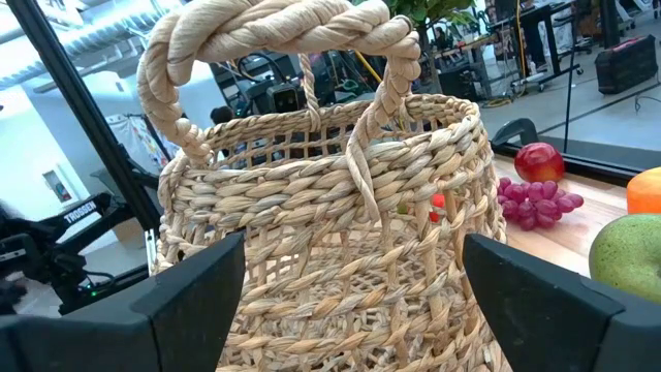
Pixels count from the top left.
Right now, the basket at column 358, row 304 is 51 mm from the gripper tips.
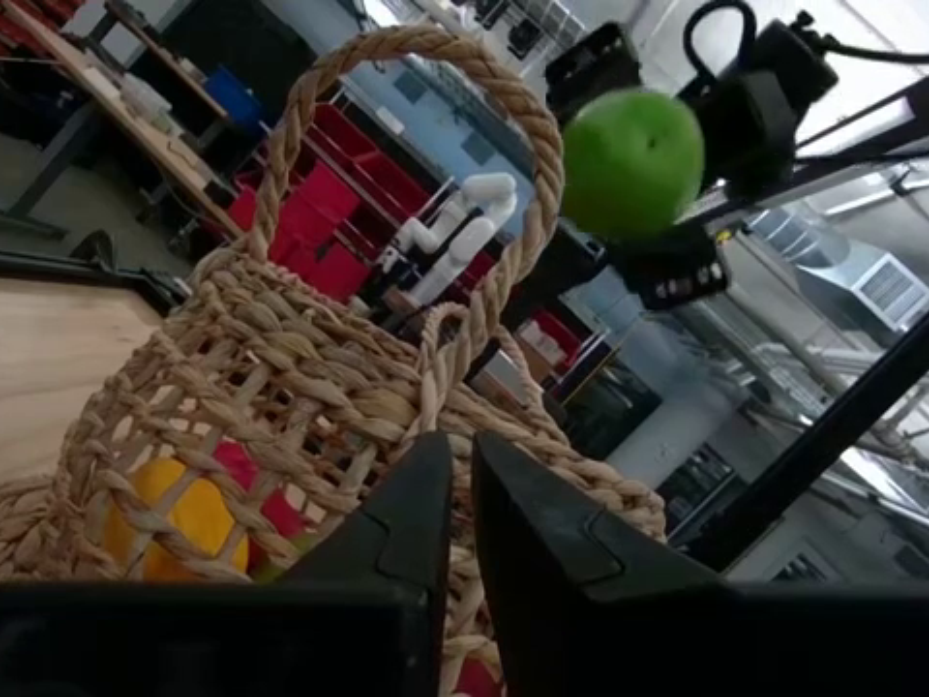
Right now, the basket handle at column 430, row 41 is 158 mm from the gripper tips.
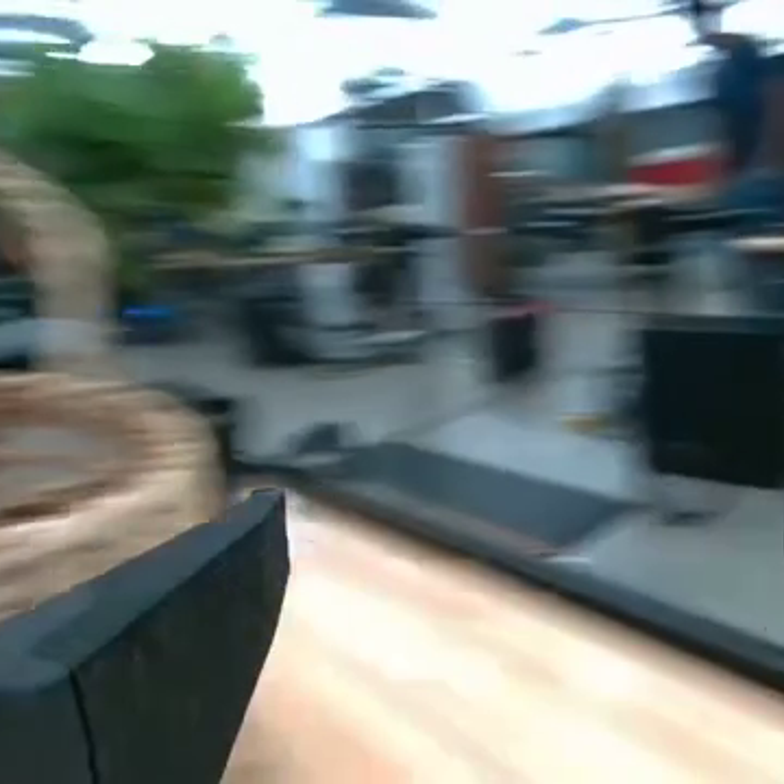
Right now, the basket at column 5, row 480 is 362 mm from the gripper tips.
